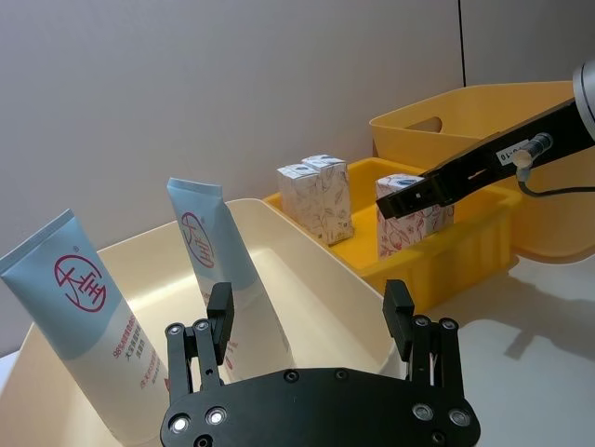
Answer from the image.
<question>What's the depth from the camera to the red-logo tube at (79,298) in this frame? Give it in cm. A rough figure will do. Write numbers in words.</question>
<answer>twenty-one centimetres</answer>
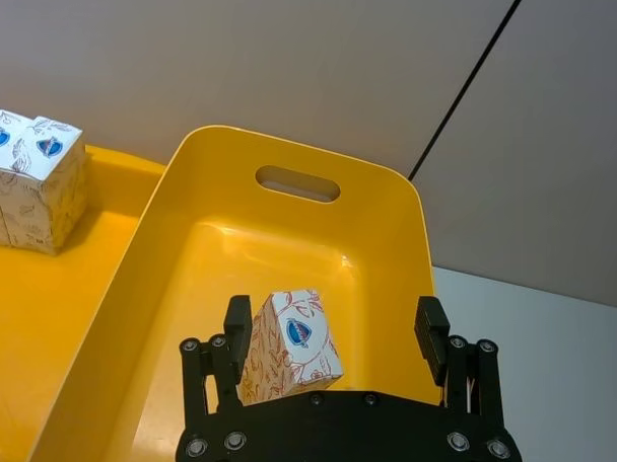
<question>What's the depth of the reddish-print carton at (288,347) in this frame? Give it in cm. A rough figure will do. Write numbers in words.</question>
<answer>twenty-four centimetres</answer>
